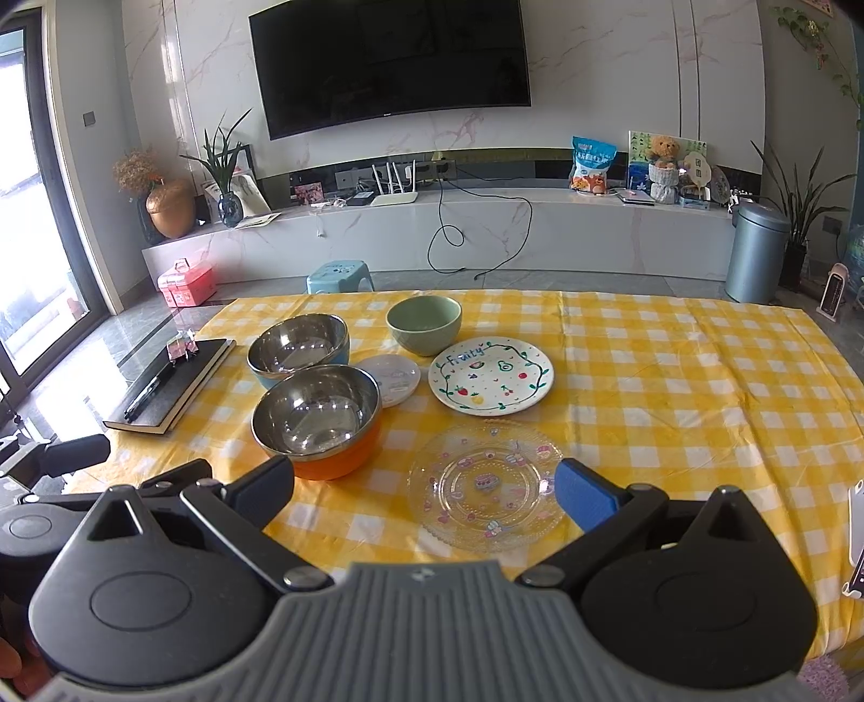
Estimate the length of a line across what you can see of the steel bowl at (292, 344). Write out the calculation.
Physical span ≈ 12.7 cm
Edge pixels: (247, 363), (348, 331)
Span in the image = √((348 - 247)² + (363 - 331)²) = 106 px
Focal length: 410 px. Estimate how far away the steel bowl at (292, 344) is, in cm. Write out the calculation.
Depth = focal length · physical span / span in the image = 410 · 12.7 / 106 = 49.1 cm
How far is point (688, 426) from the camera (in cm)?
36.4
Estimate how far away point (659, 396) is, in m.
0.406
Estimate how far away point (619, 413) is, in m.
0.397
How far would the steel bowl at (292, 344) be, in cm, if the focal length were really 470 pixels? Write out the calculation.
Depth = focal length · physical span / span in the image = 470 · 12.7 / 106 = 56.3 cm
